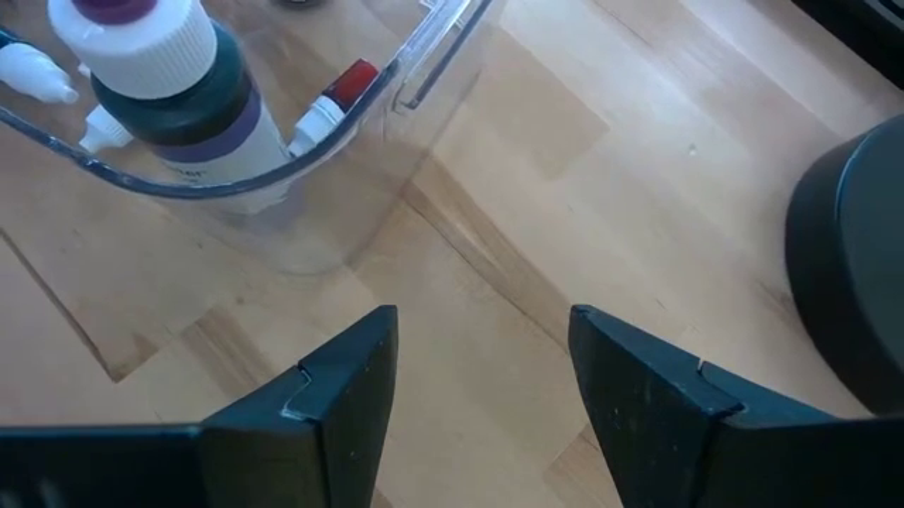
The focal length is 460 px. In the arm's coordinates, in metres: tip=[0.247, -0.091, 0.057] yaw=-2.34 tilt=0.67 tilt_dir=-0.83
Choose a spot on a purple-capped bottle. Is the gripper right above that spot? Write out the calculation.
Purple-capped bottle: at (168, 71)
Spot straight below the gripper: (469, 358)
Error right in the image ≈ -0.067 m
Error up in the image ≈ 0.045 m
Image right, in the arm's axes = (cos(yaw), sin(yaw)) = (cos(-2.34), sin(-2.34)) = (-0.696, -0.718)
Image up, in the arm's axes = (-sin(yaw), cos(yaw)) = (0.718, -0.696)
Move = error right * image right + error up * image up = -0.067 * (-0.696, -0.718) + 0.045 * (0.718, -0.696) = (0.079, 0.017) m
Target = tip + move = (0.247, -0.091) + (0.079, 0.017) = (0.326, -0.074) m
Length of the move = sqrt(0.079^2 + 0.017^2) = 0.081 m
Lined up (within 0.02 m)? 0.081 >= 0.02, so no
